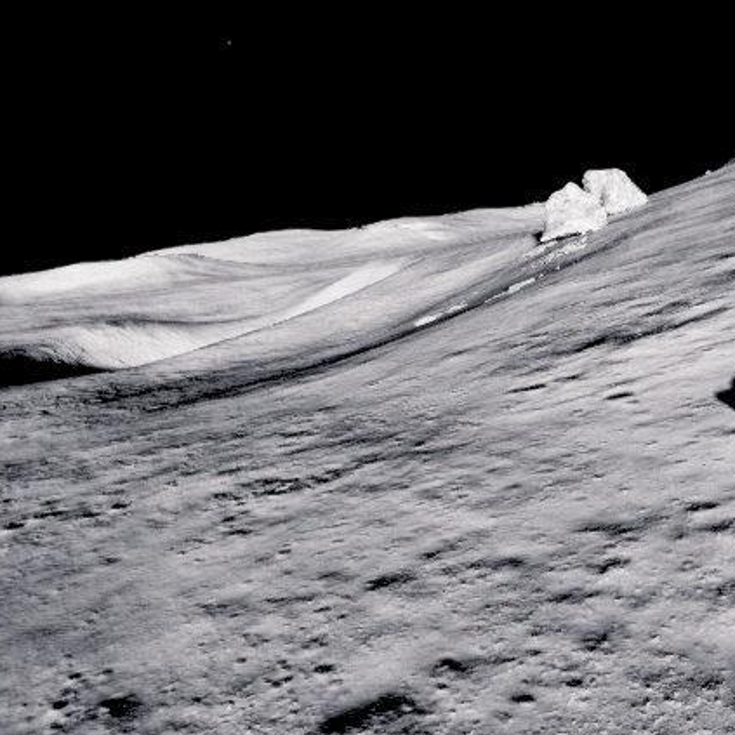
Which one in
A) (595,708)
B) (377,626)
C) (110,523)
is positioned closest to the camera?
(595,708)

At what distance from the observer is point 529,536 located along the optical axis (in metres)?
11.3

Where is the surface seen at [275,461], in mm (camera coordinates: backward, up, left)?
(-20615, -3286, 3151)

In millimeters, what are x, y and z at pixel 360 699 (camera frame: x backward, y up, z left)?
(-8839, -4982, 41)

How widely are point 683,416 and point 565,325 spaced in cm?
1084

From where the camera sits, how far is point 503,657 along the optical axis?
8624 millimetres

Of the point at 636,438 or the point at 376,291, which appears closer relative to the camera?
the point at 636,438

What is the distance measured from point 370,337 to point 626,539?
43.7 m

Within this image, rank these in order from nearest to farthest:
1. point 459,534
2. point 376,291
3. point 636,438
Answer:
point 459,534
point 636,438
point 376,291

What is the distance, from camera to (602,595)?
912 cm

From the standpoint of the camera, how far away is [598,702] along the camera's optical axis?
736cm

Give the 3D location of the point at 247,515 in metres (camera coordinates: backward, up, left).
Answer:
(-16.70, -4.16, 3.30)

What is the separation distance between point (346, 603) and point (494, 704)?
393 cm

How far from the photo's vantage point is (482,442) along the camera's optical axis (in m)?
16.2

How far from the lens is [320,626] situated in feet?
35.5

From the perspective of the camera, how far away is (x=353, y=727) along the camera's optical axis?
8402 mm

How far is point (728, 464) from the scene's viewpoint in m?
11.1

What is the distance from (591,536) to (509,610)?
7.73ft

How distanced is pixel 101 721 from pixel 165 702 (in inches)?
41.7

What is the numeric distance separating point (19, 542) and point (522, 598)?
56.1ft

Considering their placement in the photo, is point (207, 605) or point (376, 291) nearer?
point (207, 605)

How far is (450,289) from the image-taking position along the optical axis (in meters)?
62.7

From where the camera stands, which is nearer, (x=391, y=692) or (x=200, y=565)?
(x=391, y=692)
